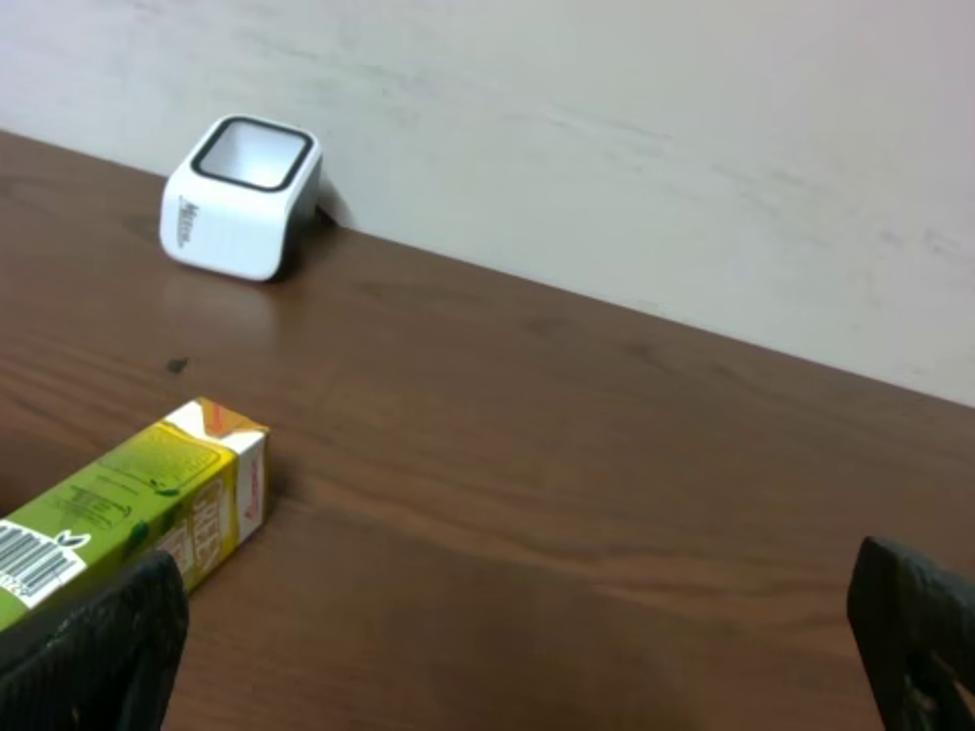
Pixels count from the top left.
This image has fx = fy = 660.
Input: If the gripper moved sideways into the green packet at pixel (171, 496), which side of the gripper, right or left, would lead into the contact, as the camera sees it?
[A] right
[B] left
Output: [B] left
Input: If the gripper moved sideways into the green packet at pixel (171, 496), which side of the gripper, right or left, would trail behind the contact, as the camera sees it?
[A] right
[B] left
Output: [A] right
Input: From the wrist camera's view, if the gripper slides right, is it moving toward or away from the barcode?
[A] away from
[B] toward
Output: [A] away from
Input: Which half of the picture (right or left) would you mask so that the barcode stays visible?
[A] left
[B] right
Output: [B] right
